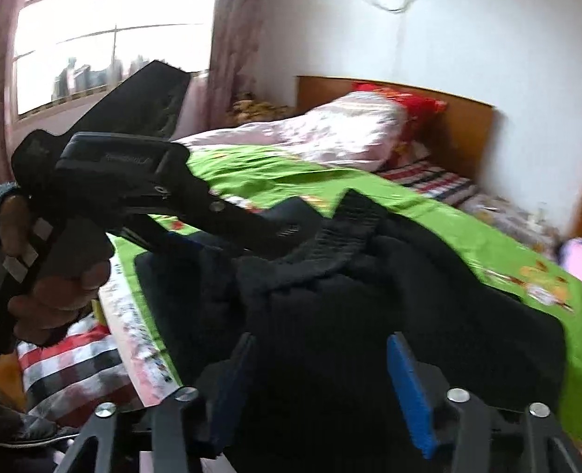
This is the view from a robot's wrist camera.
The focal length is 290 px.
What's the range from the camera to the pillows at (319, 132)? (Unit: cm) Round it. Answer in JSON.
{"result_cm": 144}
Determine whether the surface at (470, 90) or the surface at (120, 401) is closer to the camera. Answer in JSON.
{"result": "surface at (120, 401)"}
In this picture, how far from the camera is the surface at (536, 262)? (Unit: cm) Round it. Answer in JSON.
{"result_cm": 36}
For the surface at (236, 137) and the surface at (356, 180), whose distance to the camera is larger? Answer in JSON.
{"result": "surface at (236, 137)"}
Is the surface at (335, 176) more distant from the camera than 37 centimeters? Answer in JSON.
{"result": true}
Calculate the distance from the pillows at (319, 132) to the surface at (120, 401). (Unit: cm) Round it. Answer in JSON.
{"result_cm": 141}
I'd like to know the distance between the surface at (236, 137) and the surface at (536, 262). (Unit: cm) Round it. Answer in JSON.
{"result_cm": 133}
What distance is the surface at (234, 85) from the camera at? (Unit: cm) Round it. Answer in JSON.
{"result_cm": 215}
